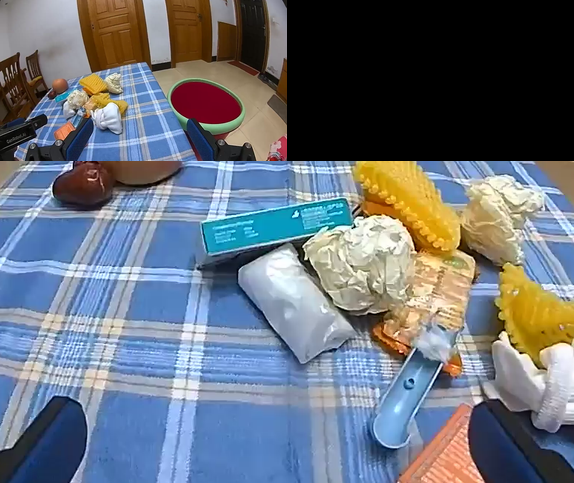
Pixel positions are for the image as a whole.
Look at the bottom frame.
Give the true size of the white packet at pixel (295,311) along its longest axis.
I make the white packet at pixel (295,311) about 2.5 inches.
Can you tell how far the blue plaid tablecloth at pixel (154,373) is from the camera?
Maybe 8.6 inches.
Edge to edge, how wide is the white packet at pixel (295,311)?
Around 1.3 inches across.
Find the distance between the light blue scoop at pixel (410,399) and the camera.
It's roughly 7.9 inches from the lens.
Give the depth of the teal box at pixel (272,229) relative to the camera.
9.9 inches or so.
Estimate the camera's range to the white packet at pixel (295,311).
The camera is 8.7 inches from the white packet at pixel (295,311).
